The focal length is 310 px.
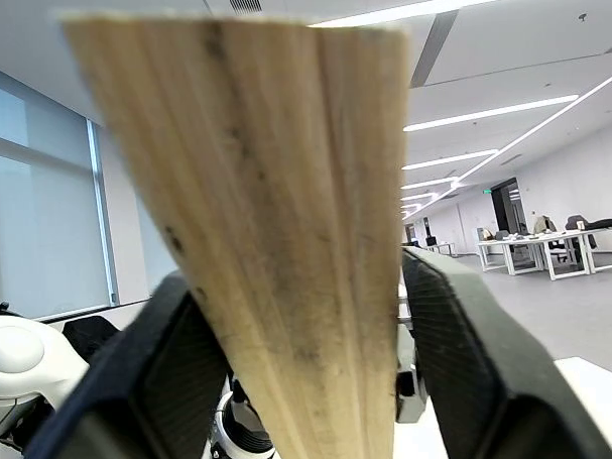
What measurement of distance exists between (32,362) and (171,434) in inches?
10.60

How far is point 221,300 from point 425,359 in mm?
53

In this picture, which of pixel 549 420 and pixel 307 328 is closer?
pixel 549 420

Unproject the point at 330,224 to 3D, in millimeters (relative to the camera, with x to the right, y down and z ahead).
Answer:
(5, -1, 58)

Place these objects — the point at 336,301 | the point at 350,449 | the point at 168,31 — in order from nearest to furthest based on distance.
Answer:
the point at 168,31 < the point at 336,301 < the point at 350,449

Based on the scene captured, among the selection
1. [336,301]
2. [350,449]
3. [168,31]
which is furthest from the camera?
[350,449]

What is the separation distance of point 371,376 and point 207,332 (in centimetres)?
4.2

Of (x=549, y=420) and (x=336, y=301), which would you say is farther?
(x=336, y=301)

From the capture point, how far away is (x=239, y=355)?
2.78 inches

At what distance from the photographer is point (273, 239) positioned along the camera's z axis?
0.058 meters

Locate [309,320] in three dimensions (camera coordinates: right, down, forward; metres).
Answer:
(0.001, 0.020, 0.065)

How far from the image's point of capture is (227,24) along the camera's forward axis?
41 mm

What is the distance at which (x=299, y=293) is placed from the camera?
0.062 m

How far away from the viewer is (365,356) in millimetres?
73

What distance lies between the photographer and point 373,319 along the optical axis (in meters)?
0.067

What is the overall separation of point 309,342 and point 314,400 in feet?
0.074

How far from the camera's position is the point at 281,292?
0.203ft

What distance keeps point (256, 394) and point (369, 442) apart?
0.042m

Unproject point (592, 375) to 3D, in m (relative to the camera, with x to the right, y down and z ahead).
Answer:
(0.553, 0.283, 0.554)

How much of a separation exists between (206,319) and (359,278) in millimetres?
35

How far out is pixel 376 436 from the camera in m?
0.091

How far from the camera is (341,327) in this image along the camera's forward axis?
0.067 metres

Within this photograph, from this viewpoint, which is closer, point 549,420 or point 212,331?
point 549,420
